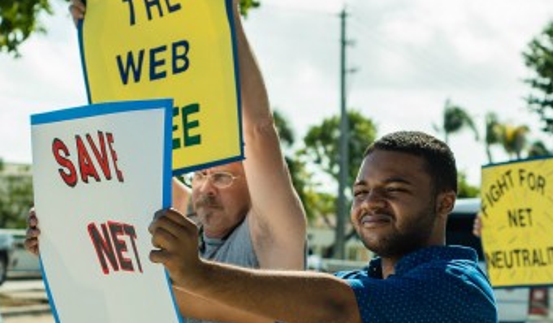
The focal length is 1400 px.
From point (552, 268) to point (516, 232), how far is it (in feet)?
1.00

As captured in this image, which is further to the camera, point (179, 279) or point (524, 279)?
point (524, 279)

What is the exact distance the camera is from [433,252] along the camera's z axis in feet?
9.07

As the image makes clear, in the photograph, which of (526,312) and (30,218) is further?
(526,312)

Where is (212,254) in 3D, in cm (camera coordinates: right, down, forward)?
(-17, 25, 373)

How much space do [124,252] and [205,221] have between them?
33.2 inches

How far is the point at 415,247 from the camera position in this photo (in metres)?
2.82

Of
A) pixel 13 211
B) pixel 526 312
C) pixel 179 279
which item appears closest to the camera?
pixel 179 279

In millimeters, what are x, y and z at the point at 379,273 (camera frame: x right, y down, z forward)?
(217, 236, 2943)

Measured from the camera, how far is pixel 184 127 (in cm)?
343

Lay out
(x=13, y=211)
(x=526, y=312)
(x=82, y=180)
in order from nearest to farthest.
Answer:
(x=82, y=180), (x=526, y=312), (x=13, y=211)

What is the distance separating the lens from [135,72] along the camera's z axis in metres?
3.63

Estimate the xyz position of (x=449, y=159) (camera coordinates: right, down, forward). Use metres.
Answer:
(0.36, 0.00, 2.90)

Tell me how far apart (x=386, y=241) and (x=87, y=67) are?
4.12ft

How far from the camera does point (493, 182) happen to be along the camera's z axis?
785 centimetres

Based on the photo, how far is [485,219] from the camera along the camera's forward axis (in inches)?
311

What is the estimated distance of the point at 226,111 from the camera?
131 inches

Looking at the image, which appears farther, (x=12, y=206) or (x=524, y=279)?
(x=12, y=206)

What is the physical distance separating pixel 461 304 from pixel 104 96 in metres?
1.40

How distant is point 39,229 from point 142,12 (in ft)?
2.24

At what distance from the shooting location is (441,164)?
2.87 metres

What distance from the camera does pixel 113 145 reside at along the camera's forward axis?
9.47ft

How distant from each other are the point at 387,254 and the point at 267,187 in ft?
2.51
